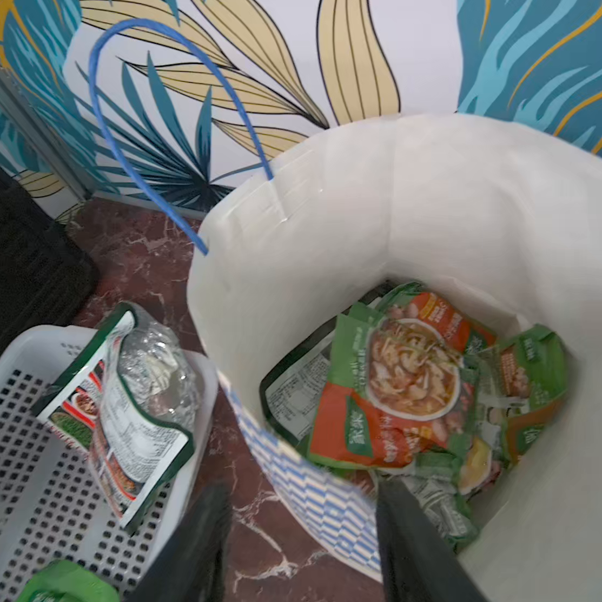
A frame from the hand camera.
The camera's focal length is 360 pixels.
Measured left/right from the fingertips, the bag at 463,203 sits 0.139 m right.
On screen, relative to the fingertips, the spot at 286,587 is lower.
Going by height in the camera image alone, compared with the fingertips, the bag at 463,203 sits higher.
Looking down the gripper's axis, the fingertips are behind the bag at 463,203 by 0.256 m.
